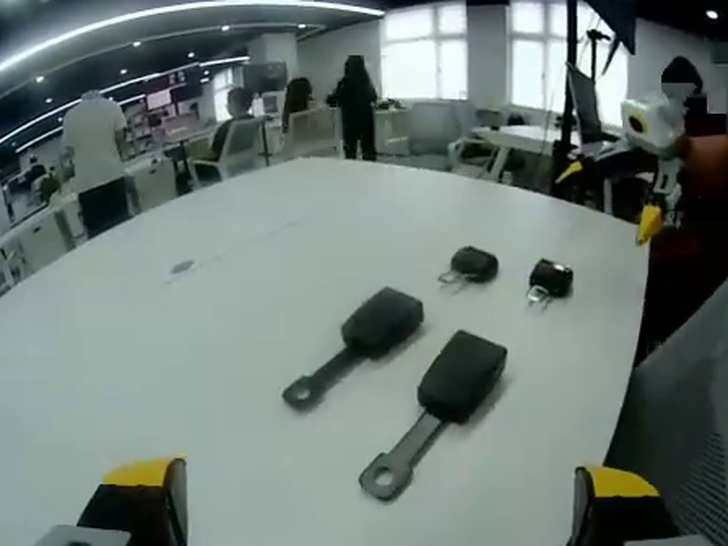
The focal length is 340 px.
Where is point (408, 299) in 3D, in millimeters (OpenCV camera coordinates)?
(43, 26, 330)

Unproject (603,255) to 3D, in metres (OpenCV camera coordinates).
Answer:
(0.384, -0.035, 0.459)

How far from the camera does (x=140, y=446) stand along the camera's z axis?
20.5 cm

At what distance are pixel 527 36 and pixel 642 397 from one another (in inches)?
197.38

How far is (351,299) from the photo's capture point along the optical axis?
0.39m

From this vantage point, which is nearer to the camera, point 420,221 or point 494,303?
point 494,303

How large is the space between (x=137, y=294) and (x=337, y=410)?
1.161ft

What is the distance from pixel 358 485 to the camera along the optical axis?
0.644 ft

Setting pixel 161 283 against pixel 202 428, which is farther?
pixel 161 283

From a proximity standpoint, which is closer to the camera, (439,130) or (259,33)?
(439,130)

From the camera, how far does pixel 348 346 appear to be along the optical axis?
0.31 meters

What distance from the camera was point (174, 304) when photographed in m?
0.39

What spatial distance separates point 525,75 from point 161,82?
5475 mm

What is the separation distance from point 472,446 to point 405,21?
19.074 feet

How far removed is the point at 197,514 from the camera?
167mm

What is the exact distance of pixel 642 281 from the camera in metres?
0.39

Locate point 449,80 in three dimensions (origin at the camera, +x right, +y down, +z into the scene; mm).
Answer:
(1201, -2829, 4361)

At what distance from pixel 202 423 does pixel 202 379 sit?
50mm

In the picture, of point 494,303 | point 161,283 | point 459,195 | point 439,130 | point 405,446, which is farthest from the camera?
point 439,130

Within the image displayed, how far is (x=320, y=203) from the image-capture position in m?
0.69

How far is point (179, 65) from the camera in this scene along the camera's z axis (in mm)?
4898

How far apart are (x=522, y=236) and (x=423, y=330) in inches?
11.74

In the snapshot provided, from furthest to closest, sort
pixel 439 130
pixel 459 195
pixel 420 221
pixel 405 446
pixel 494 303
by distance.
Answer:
pixel 439 130 > pixel 459 195 > pixel 420 221 > pixel 494 303 > pixel 405 446
